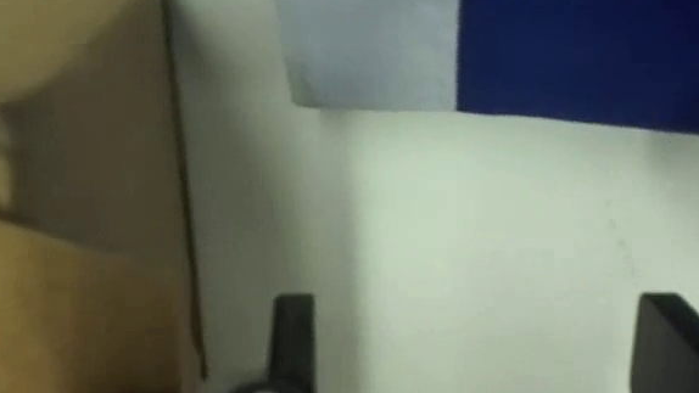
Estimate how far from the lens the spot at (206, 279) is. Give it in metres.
0.237 metres

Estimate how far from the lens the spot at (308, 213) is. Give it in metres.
0.229 metres

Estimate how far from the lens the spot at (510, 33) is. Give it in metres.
0.172 metres

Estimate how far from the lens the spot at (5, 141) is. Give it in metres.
0.104 metres

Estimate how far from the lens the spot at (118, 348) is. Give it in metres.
0.113 metres

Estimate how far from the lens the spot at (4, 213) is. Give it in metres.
0.104 metres

